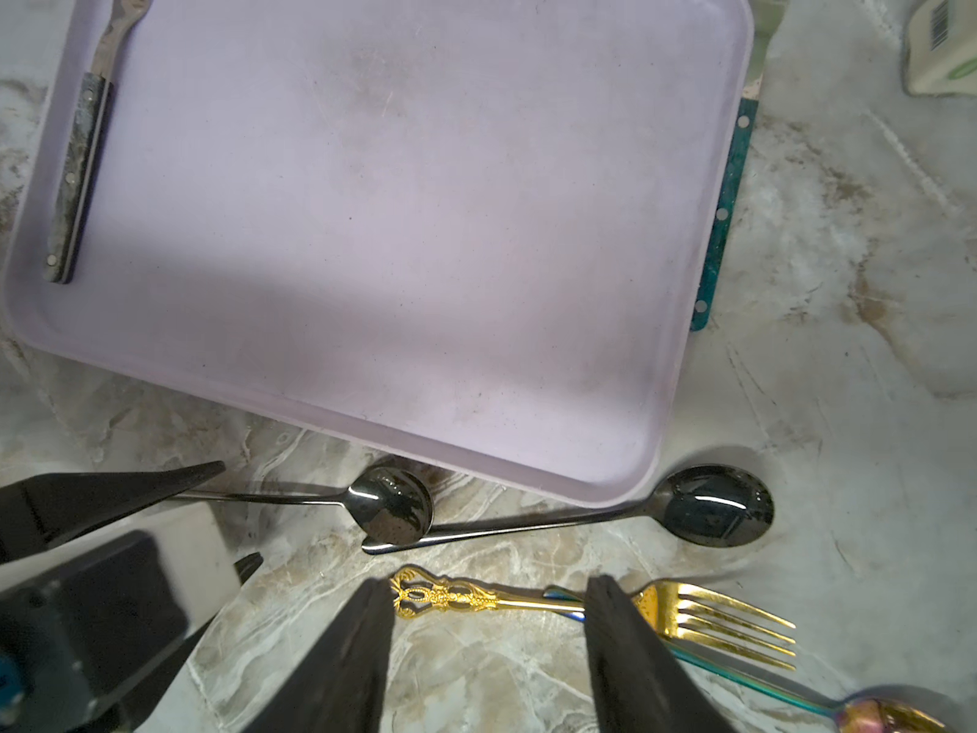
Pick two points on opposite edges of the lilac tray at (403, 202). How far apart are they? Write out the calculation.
Actual size ≈ 39.2 cm
Edge pixels: (46, 115), (702, 261)
Size in the image = √((702 − 46)² + (261 − 115)²) = 672 px
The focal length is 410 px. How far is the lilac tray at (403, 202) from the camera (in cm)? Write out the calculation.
Distance from the camera = focal length × actual size ÷ size in the image = 410 × 39.2 ÷ 672 = 23.9 cm
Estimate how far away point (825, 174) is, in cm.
22.0
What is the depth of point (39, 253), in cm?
24.4
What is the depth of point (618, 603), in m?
0.08
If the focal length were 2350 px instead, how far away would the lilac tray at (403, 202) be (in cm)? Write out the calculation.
Distance from the camera = focal length × actual size ÷ size in the image = 2350 × 39.2 ÷ 672 = 137.1 cm
